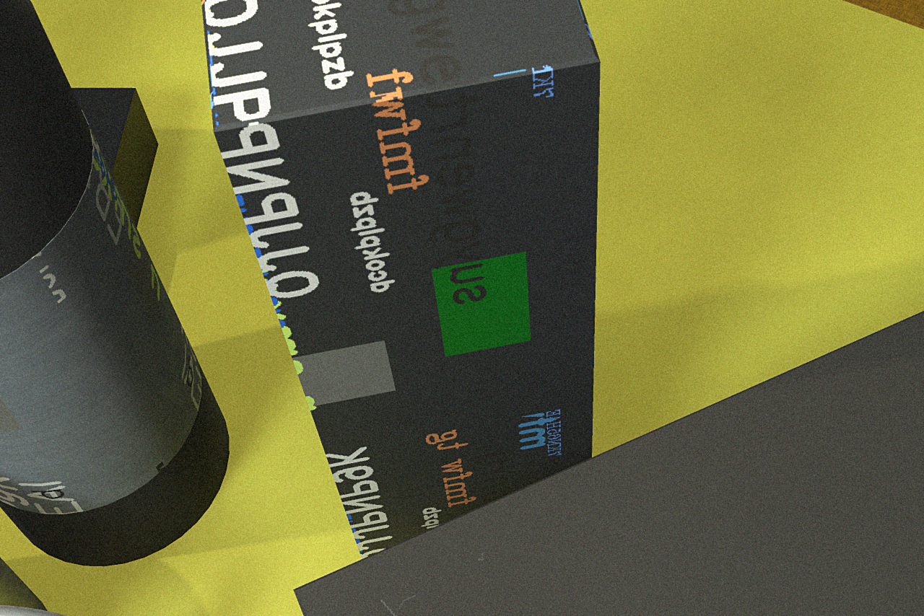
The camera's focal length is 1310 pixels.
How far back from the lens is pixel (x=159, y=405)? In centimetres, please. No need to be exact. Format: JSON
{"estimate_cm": 37}
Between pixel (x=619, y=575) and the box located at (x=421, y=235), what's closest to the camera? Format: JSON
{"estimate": "box located at (x=421, y=235)"}
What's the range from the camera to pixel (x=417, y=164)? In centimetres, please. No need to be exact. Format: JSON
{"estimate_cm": 26}
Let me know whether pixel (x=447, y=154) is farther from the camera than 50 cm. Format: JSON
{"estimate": false}
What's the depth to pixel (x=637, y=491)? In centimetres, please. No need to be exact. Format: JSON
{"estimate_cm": 34}
